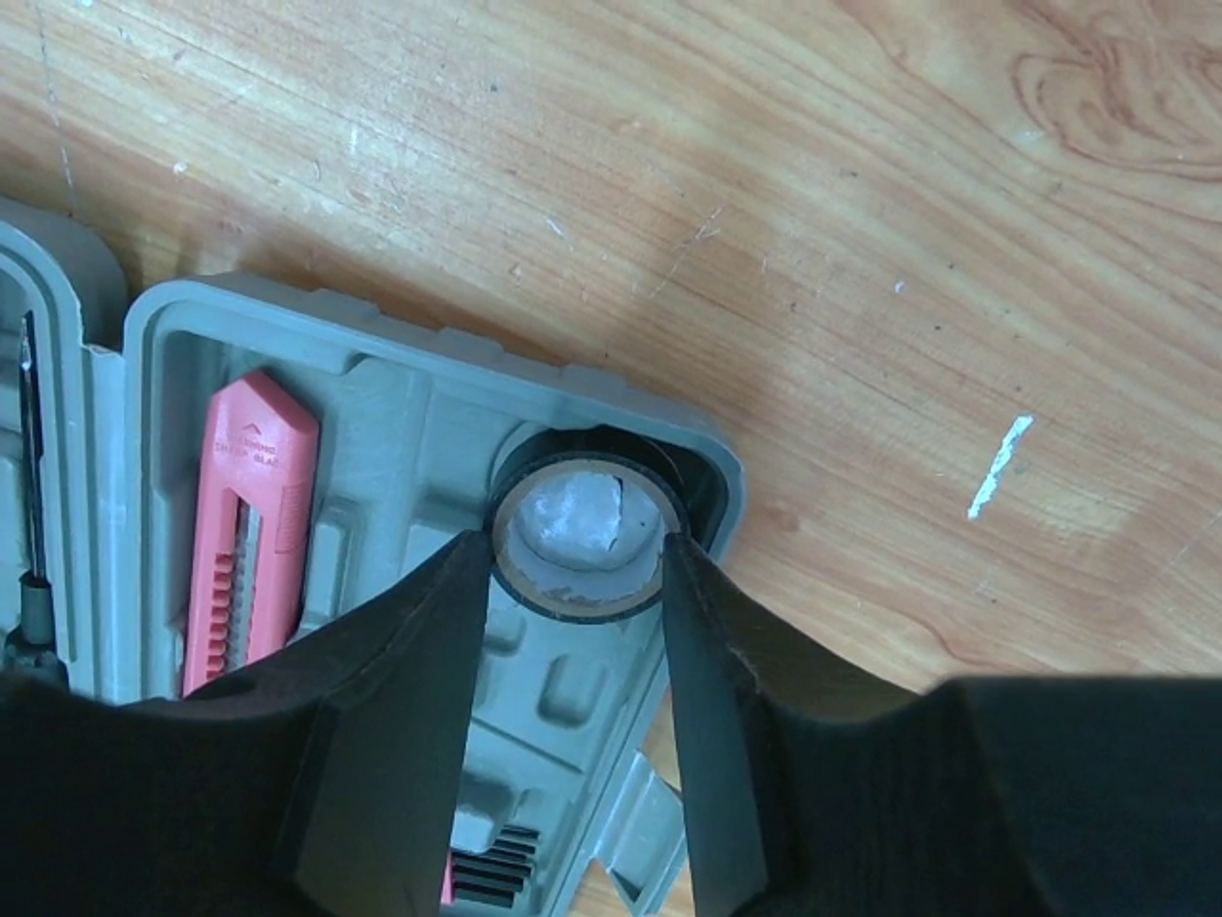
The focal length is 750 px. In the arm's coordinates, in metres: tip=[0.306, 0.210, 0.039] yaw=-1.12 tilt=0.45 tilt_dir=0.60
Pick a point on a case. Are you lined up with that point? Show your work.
Case: pixel (422, 409)
Going straight down, the gripper lands at: (578, 526)
Error right in the picture ≈ -0.034 m
Error up in the picture ≈ 0.022 m
Picture right, in the arm's axes = (cos(yaw), sin(yaw)) = (cos(-1.12), sin(-1.12)) = (0.436, -0.900)
Picture up, in the arm's axes = (-sin(yaw), cos(yaw)) = (0.900, 0.436)
Move = error right × picture right + error up × picture up = -0.034 × (0.436, -0.900) + 0.022 × (0.900, 0.436) = (0.005, 0.040) m
Target = tip + move = (0.306, 0.210) + (0.005, 0.040) = (0.311, 0.250) m
Length of the move = √(0.005² + 0.040²) = 0.040 m
Lined up (within 0.02 m)? 0.040 ≥ 0.02, so no
